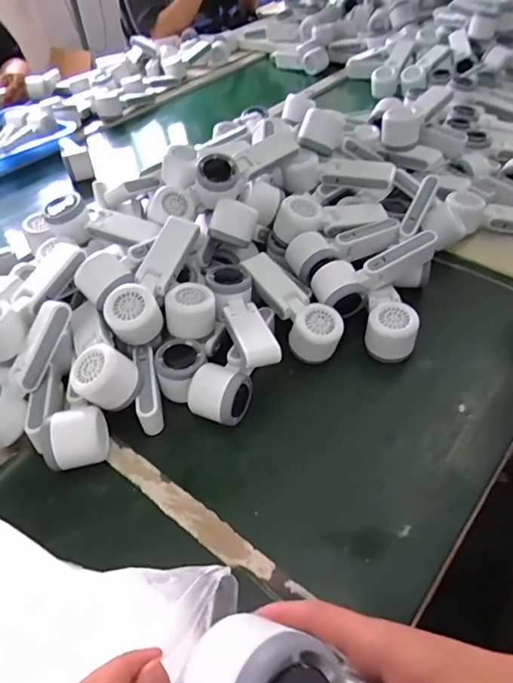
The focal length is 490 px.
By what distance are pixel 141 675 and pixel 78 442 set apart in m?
0.267

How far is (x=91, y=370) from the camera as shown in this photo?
0.507 m

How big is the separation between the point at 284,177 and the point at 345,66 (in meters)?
0.767

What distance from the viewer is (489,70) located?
107.4 cm

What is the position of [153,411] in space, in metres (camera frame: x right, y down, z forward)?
(-0.110, 0.075, 0.527)

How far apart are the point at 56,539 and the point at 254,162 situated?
20.59 inches

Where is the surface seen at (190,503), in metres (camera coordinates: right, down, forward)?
(-0.065, 0.160, 0.487)

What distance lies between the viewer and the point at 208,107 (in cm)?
192.3

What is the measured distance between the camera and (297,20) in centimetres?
144.5

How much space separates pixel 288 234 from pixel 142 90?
888mm

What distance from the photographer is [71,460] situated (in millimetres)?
490

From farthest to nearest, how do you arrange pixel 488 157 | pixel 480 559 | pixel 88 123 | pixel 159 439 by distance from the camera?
pixel 88 123, pixel 480 559, pixel 488 157, pixel 159 439

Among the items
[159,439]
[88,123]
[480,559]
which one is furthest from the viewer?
[88,123]

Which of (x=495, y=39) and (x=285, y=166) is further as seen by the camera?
(x=495, y=39)

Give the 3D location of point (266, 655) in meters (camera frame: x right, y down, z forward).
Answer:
(0.004, 0.132, 0.208)

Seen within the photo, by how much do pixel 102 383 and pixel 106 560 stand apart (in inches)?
6.60

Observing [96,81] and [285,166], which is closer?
[285,166]

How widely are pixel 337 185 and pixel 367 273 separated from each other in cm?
19.0

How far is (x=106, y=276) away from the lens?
0.592 meters

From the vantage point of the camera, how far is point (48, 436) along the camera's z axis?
48.7 cm

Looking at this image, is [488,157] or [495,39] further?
[495,39]

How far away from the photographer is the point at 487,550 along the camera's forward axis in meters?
1.016

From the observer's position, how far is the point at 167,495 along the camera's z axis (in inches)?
19.51
